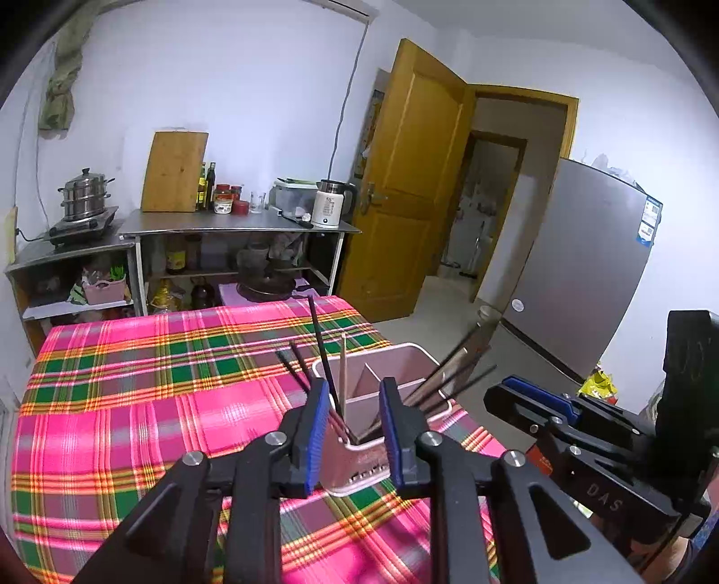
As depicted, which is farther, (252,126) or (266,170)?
(266,170)

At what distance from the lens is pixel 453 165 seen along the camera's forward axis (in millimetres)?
1719

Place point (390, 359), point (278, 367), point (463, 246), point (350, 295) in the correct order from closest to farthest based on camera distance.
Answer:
point (390, 359) < point (278, 367) < point (350, 295) < point (463, 246)

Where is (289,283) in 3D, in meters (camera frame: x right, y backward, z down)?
(-0.358, -1.450, -0.165)

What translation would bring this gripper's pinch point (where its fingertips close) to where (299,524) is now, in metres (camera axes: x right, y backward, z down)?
(-0.062, -0.104, 0.196)

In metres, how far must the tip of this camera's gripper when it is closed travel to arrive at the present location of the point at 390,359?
0.216

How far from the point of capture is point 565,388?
2.803ft

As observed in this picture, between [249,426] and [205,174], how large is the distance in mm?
1422

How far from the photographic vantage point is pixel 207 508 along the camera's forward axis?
0.053 metres

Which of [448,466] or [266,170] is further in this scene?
[266,170]

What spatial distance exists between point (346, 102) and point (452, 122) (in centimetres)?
73.4

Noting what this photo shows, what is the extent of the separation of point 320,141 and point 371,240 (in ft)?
2.390

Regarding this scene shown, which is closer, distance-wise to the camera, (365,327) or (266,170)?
(365,327)

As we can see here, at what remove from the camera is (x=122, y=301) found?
88.0 cm

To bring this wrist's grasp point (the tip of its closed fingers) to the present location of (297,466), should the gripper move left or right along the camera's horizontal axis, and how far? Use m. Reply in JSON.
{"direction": "left", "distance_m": 0.017}

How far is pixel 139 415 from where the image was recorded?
27.9 centimetres

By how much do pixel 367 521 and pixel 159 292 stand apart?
4.979 feet

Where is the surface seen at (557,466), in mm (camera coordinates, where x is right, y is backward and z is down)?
(91, -86, 69)

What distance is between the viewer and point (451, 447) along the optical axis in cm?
7.3

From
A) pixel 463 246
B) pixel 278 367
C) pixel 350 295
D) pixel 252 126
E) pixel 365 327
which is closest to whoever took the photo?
pixel 278 367

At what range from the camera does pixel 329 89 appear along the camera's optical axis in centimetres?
128.7

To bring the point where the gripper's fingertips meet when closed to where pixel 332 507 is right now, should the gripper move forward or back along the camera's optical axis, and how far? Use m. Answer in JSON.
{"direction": "forward", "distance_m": 0.132}

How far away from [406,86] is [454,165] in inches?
29.56

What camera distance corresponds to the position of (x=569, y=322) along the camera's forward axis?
84.7cm

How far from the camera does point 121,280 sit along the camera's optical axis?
2.777 ft

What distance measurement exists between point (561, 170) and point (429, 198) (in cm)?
108.0

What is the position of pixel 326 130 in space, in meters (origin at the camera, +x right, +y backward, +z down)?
(-0.188, -1.452, -1.157)
